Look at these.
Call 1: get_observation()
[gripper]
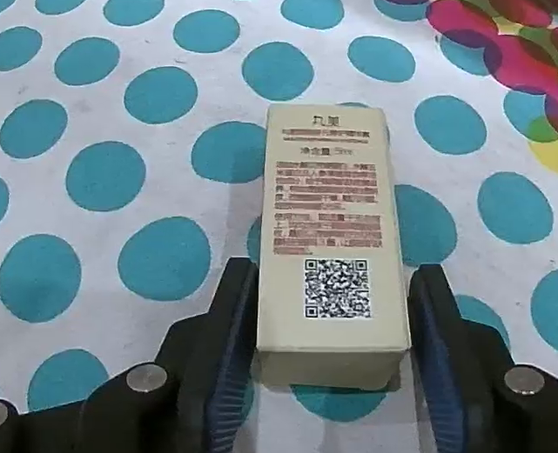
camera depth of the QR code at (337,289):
10.4 cm.
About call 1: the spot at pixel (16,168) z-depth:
15.1 cm.
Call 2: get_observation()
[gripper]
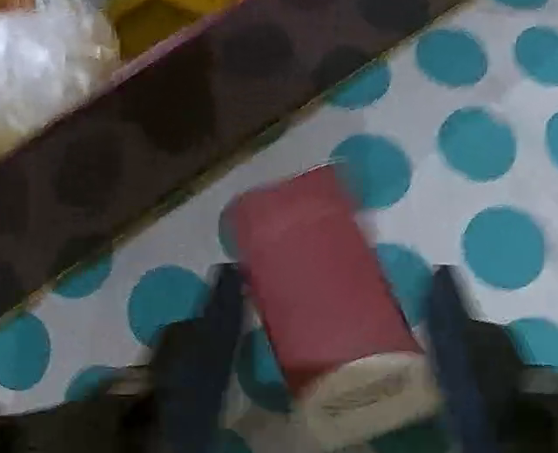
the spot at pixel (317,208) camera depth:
11.9 cm.
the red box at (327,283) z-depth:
11.0 cm.
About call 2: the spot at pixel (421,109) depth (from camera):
15.8 cm.
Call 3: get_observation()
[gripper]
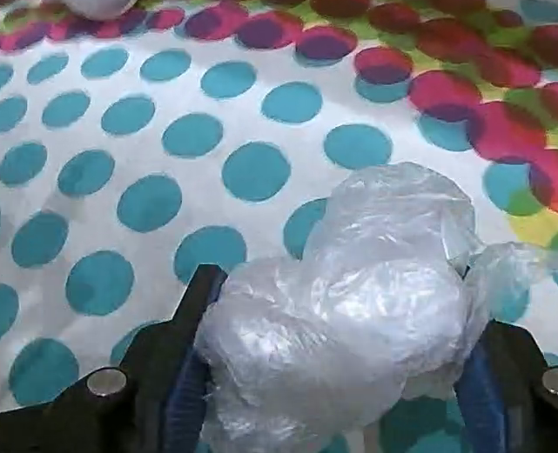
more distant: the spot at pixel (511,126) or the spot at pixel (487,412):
The spot at pixel (511,126).
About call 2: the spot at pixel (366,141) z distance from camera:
15.6 cm.
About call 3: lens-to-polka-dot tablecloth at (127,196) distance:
18.8 cm.
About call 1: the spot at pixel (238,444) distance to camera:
11.5 cm.
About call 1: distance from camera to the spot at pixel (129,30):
18.3 cm.
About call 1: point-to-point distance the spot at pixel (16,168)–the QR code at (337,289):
10.7 cm.
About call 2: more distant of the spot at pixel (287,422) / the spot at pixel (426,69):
The spot at pixel (426,69).
